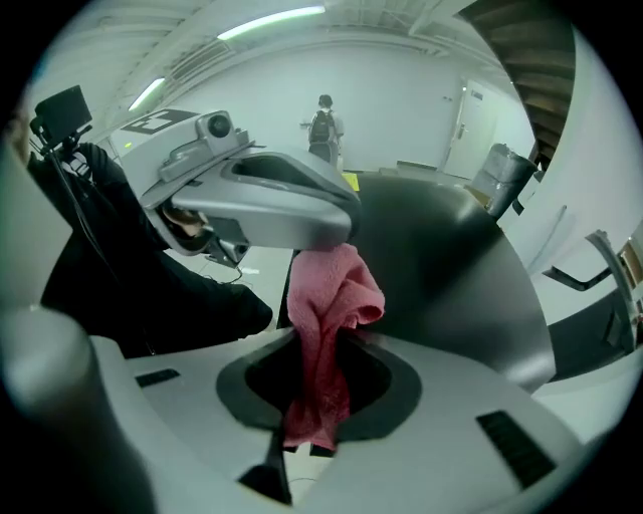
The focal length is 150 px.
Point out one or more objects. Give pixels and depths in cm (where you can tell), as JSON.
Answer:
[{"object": "cloth", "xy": [325, 321], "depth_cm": 9.5}, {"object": "person", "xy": [325, 119]}]

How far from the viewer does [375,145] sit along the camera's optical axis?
2551 mm

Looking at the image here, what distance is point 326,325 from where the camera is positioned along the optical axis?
95mm

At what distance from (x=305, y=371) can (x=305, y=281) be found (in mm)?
67

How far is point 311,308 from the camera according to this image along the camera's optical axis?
0.308ft

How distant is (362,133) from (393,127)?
611 millimetres

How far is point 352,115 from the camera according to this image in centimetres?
219.3

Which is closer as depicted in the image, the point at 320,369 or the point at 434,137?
the point at 320,369

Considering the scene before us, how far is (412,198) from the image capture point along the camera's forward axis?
270 millimetres

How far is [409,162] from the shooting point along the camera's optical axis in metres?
2.649

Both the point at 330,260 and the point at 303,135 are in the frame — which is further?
the point at 303,135

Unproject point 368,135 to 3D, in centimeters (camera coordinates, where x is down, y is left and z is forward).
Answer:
(-233.1, -96.2, 242.5)

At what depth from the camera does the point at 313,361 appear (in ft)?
0.300

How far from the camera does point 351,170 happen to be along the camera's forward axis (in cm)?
307.9

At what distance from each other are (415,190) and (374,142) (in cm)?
319.0

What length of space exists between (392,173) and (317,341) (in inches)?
136.21

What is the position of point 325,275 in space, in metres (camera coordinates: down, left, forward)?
(0.013, -0.004, 0.094)
